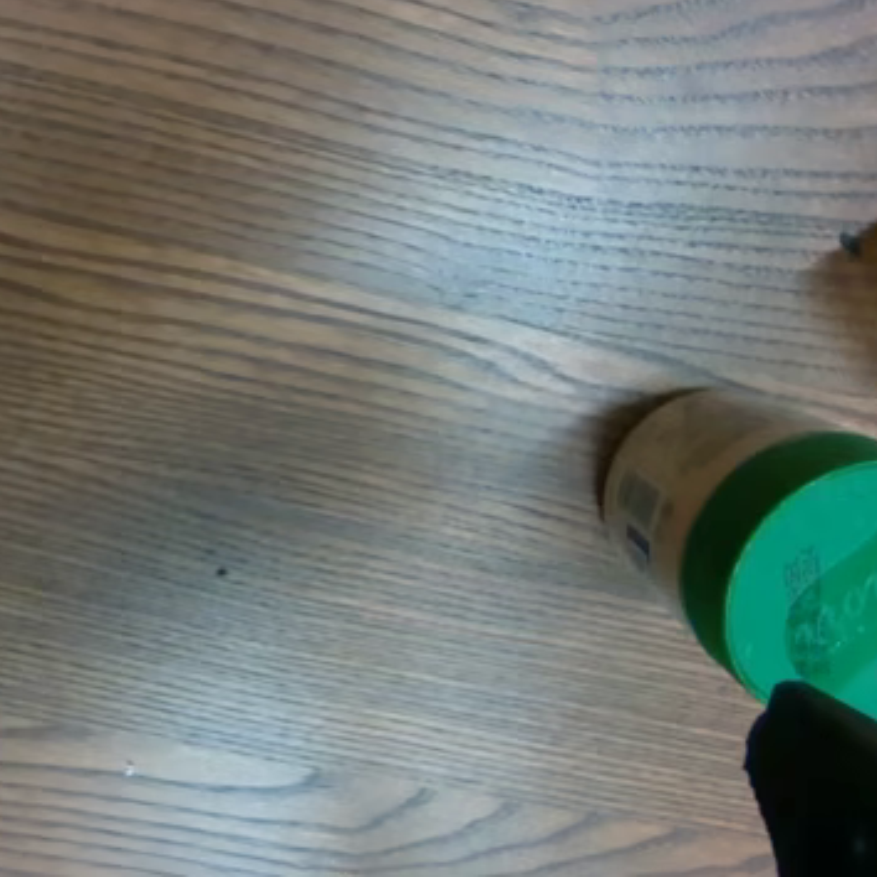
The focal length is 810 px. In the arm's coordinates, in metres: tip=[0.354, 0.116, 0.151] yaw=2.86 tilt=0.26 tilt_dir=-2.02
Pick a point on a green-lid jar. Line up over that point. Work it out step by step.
Green-lid jar: pixel (818, 546)
Going straight down, the gripper lands at: (337, 439)
Offset right in the picture: about 0.105 m
Offset up in the picture: about -0.006 m
Picture right, in the arm's axes = (cos(yaw), sin(yaw)) = (cos(2.86), sin(2.86)) = (-0.961, 0.278)
Picture up, in the arm's axes = (-sin(yaw), cos(yaw)) = (-0.278, -0.961)
Move = offset right * picture right + offset up * picture up = 0.105 * (-0.961, 0.278) + (-0.006) * (-0.278, -0.961) = (-0.099, 0.035) m
Goal = tip + move = (0.354, 0.116) + (-0.099, 0.035) = (0.255, 0.151) m
Length of the move = sqrt((-0.099)^2 + 0.035^2) = 0.105 m
Lined up to begin with (within 0.02 m)? 0.105 >= 0.02, so no
